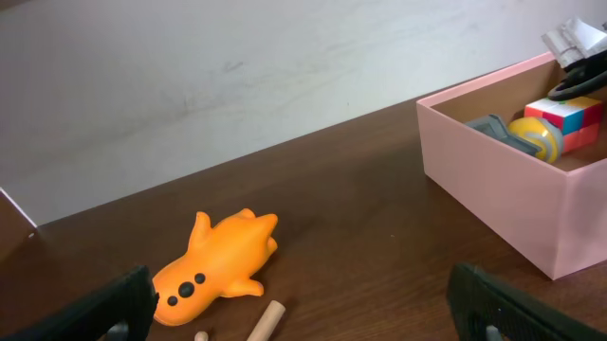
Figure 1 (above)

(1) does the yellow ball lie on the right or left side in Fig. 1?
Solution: right
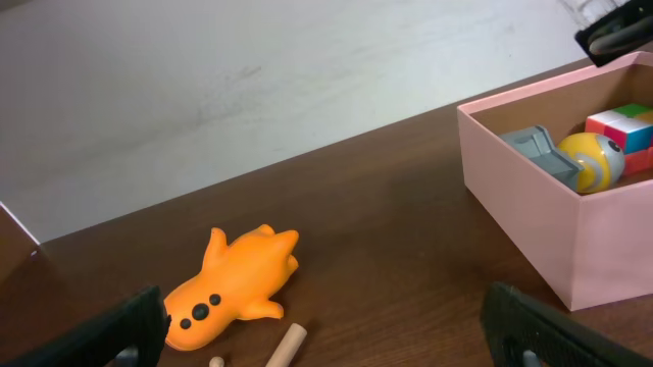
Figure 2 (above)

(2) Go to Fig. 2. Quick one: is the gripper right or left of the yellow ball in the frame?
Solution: left
